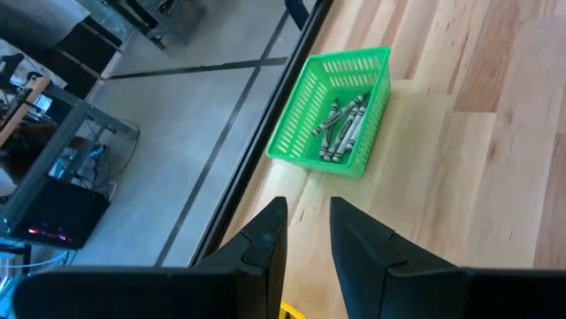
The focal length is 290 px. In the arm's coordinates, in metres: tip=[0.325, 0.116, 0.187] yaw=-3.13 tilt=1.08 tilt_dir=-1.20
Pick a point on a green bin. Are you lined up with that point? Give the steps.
Green bin: at (342, 74)
Spot straight below the gripper: (422, 296)
Offset right in the image ~ -0.020 m
Offset up in the image ~ 0.263 m
Image right, in the arm's axes = (cos(yaw), sin(yaw)) = (cos(-3.13), sin(-3.13)) = (-1.000, -0.012)
Image up, in the arm's axes = (-sin(yaw), cos(yaw)) = (0.012, -1.000)
Move = offset right * image right + offset up * image up = -0.020 * (-1.000, -0.012) + 0.263 * (0.012, -1.000) = (0.023, -0.263) m
Target = tip + move = (0.325, 0.116) + (0.023, -0.263) = (0.348, -0.147) m
Length of the move = sqrt(0.023**2 + (-0.263)**2) = 0.264 m
Lined up (within 0.02 m)? 0.264 >= 0.02, so no
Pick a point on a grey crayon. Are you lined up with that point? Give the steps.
Grey crayon: at (360, 98)
Spot straight below the gripper: (422, 296)
Offset right in the image ~ -0.008 m
Offset up in the image ~ 0.226 m
Image right, in the arm's axes = (cos(yaw), sin(yaw)) = (cos(-3.13), sin(-3.13)) = (-1.000, -0.012)
Image up, in the arm's axes = (-sin(yaw), cos(yaw)) = (0.012, -1.000)
Move = offset right * image right + offset up * image up = -0.008 * (-1.000, -0.012) + 0.226 * (0.012, -1.000) = (0.011, -0.226) m
Target = tip + move = (0.325, 0.116) + (0.011, -0.226) = (0.336, -0.110) m
Length of the move = sqrt(0.011**2 + (-0.226)**2) = 0.226 m
Lined up (within 0.02 m)? 0.226 >= 0.02, so no
